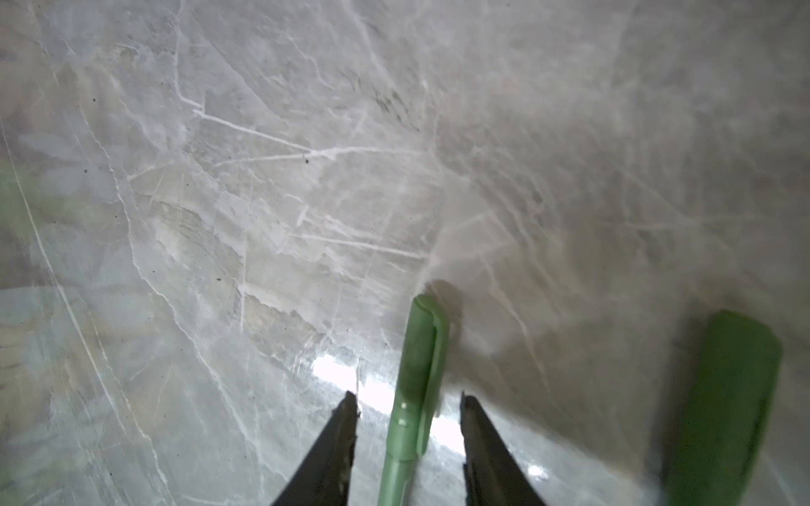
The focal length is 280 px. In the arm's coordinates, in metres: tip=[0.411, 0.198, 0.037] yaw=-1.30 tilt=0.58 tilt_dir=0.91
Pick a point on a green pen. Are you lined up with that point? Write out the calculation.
Green pen: pixel (397, 473)
Where the gripper would land: (416, 391)
Error right in the image ~ -0.010 m
Error up in the image ~ -0.035 m
Image right, in the arm's axes = (cos(yaw), sin(yaw)) = (cos(-1.30), sin(-1.30)) = (0.267, -0.964)
Image up, in the arm's axes = (-sin(yaw), cos(yaw)) = (0.964, 0.267)
Move = error right * image right + error up * image up = -0.010 * (0.267, -0.964) + (-0.035) * (0.964, 0.267) = (-0.036, 0.000) m
Target = tip + move = (0.411, 0.198) + (-0.036, 0.000) = (0.375, 0.198) m
Distance to move = sqrt((-0.036)**2 + 0.000**2) = 0.036 m
Lined up (within 0.02 m)? 0.036 >= 0.02, so no
